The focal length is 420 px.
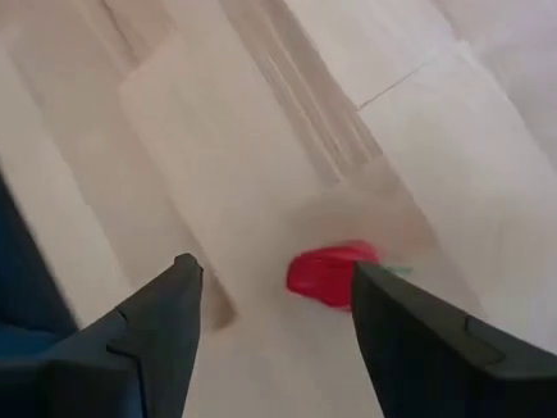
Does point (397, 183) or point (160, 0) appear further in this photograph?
point (160, 0)

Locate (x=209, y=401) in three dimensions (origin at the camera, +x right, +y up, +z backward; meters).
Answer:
(-0.035, -0.096, -0.205)

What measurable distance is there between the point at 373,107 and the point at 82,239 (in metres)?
0.163

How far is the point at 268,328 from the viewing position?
0.192 metres

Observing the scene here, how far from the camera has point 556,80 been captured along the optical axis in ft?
0.501

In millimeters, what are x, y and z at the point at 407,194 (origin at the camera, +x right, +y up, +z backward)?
(51, 6, -170)

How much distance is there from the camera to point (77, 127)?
211 mm

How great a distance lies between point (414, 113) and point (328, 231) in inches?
2.29

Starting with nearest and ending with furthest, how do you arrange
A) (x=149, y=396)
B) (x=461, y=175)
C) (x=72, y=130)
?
(x=149, y=396)
(x=461, y=175)
(x=72, y=130)

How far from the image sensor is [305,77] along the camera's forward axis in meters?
0.176

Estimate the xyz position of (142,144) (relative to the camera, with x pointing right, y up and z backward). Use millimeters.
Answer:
(-68, 32, -201)

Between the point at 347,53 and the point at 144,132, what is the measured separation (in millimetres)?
102

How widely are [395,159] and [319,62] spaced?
5.1 centimetres

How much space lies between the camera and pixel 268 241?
0.188m

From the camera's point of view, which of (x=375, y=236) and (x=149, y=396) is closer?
(x=149, y=396)

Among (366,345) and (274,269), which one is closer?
(366,345)

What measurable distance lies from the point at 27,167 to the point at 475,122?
22.6 cm

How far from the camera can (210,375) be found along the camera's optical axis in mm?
203

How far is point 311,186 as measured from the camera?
180 millimetres

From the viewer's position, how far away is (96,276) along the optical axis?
0.217m

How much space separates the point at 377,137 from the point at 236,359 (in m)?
0.120

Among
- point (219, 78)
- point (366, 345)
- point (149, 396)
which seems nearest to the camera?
point (149, 396)

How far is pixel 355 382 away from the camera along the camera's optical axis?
18.3 cm
